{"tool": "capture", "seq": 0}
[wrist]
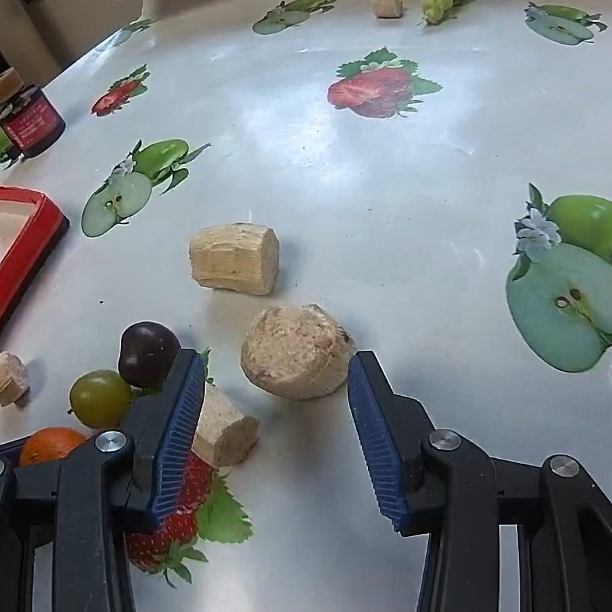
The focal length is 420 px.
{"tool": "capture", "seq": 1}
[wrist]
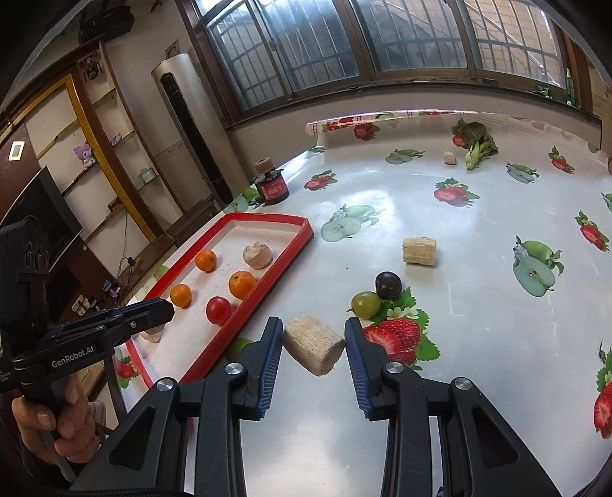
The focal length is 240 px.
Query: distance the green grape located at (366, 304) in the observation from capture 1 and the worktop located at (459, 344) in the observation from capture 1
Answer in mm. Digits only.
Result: 94
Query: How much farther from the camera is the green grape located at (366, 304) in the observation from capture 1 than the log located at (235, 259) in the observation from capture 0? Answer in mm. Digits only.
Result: 36
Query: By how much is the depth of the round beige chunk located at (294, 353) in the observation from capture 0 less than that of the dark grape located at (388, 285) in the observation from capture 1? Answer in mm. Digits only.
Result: 78
